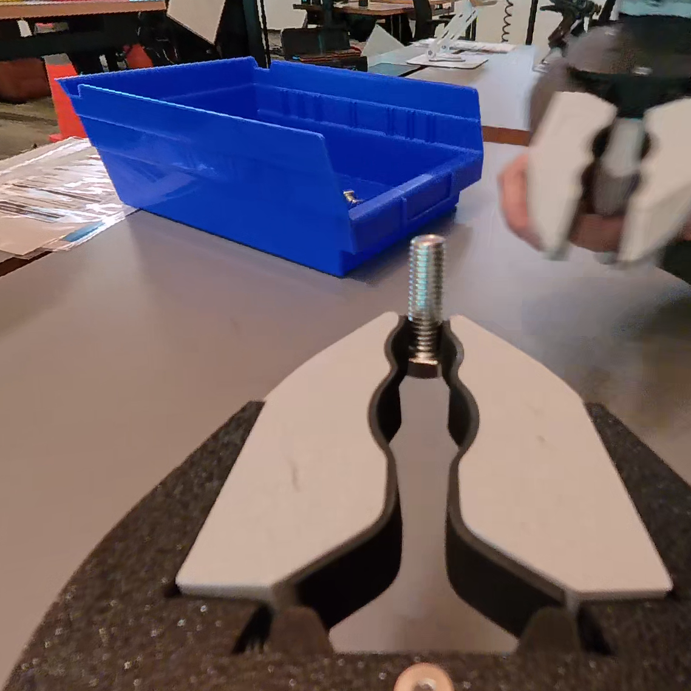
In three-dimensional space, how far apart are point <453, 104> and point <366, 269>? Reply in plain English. I get 19.6 cm.
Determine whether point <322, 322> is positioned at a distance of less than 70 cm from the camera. Yep.
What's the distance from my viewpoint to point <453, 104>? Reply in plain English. About 44.8 cm from the camera.
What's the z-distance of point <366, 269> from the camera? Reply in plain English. Approximately 38.1 cm.
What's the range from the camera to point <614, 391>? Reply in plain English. Somewhere near 25.0 cm.
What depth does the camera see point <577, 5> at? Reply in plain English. Approximately 108.1 cm.
